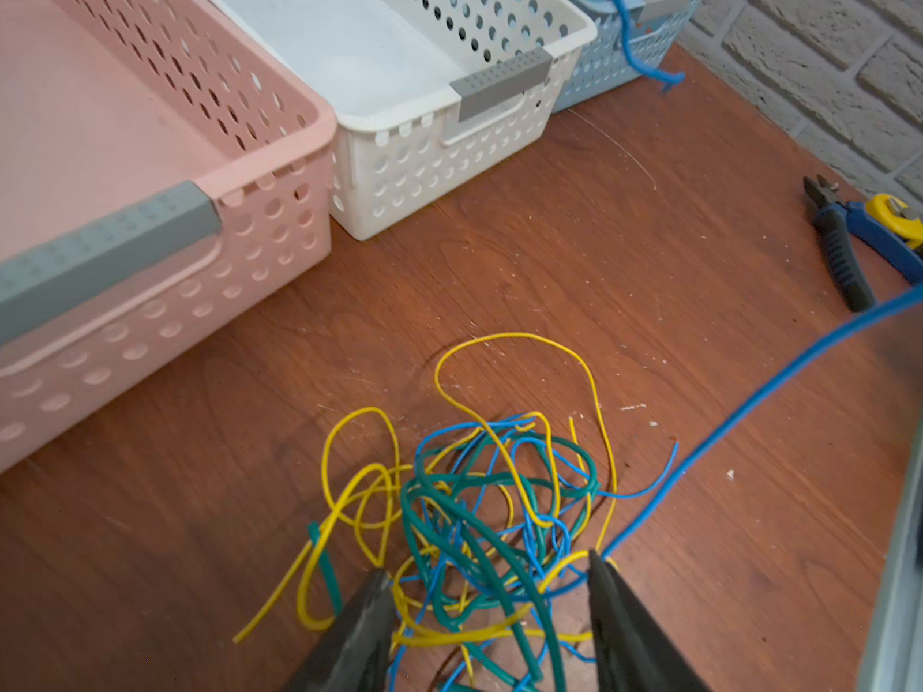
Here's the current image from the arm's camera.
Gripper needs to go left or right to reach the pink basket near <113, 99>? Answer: Left
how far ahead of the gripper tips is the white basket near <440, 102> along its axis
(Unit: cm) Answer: 15.5cm
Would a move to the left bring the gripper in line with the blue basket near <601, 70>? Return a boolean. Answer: False
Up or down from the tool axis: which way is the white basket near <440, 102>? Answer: Up
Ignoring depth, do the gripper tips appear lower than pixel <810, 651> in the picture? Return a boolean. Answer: False
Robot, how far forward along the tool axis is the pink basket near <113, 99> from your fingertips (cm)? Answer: 21.2cm
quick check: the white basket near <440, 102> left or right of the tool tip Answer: Left
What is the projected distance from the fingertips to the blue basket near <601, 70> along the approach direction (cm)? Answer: 35.2cm
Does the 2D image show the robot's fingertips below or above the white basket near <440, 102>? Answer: Below
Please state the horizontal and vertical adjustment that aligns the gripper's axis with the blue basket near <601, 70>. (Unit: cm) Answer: 9.5cm right, 14.4cm up
